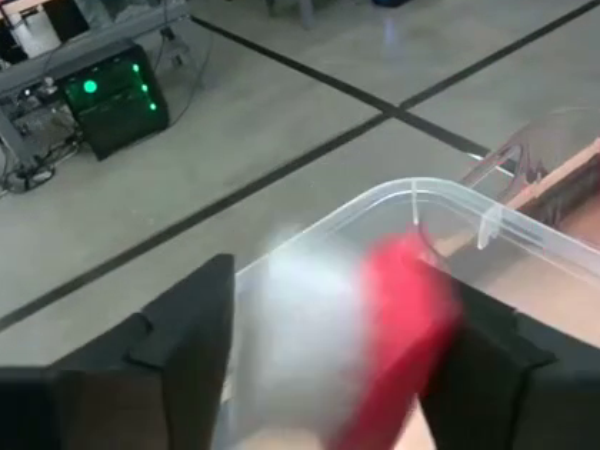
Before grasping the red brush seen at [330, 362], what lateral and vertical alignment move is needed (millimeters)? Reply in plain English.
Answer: Just 1 mm to the right and 2 mm down.
